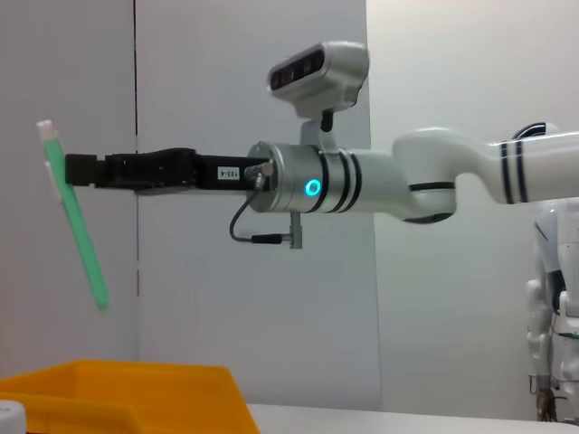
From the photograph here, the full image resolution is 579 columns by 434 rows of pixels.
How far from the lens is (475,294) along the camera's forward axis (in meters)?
2.59

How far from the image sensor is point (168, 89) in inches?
37.15

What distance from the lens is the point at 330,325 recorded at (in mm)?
859

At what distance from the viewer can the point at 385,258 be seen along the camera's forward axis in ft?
8.76

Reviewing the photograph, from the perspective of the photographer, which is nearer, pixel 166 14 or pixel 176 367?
pixel 176 367

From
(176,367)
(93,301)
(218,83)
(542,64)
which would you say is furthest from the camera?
(542,64)

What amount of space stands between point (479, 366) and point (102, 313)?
2.18 m

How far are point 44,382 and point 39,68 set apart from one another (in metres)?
0.39

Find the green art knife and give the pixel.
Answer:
(81, 234)

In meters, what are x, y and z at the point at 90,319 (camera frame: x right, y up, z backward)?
(-0.276, -0.144, -0.796)

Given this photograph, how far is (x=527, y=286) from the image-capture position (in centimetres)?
219.1

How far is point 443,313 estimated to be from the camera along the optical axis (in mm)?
2621

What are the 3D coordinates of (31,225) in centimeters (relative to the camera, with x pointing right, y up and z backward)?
(-30.5, -0.8, -67.3)

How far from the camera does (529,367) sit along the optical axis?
2.54 metres

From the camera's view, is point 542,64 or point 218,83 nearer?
point 218,83

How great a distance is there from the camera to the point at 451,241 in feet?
8.61

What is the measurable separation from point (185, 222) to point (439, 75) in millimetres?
2089

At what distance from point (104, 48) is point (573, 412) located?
1623 millimetres
